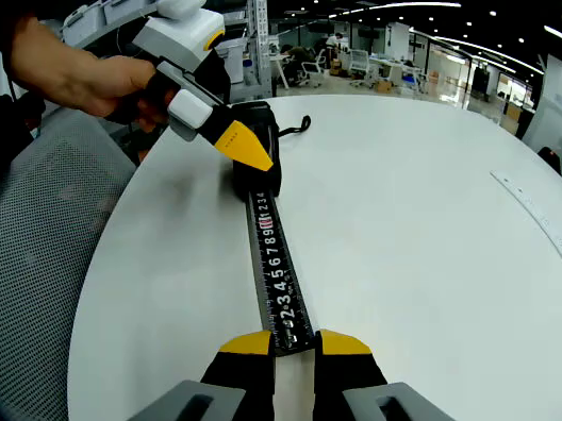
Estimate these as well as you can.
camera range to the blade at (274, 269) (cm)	14.0
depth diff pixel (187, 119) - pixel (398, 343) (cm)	5.2
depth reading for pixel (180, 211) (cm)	21.6
